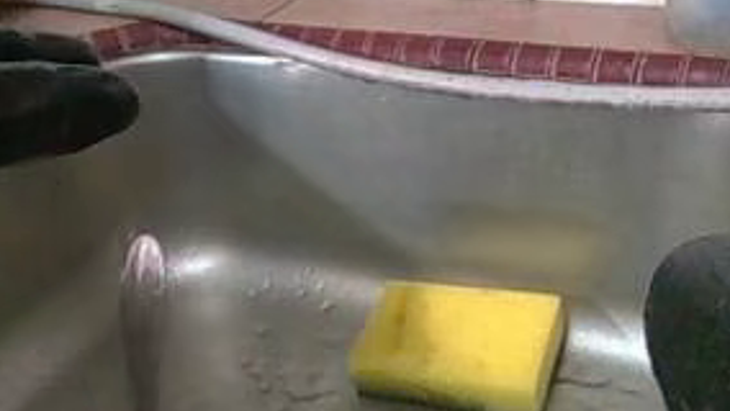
Query: From this vantage point, how far off is the yellow sponge at pixel 466,348? Tell me briefly.
Result: Maybe 19.9 inches.
Query: How long do you think the yellow sponge at pixel 466,348 is? Tell me briefly.
Result: 3.8 inches end to end.
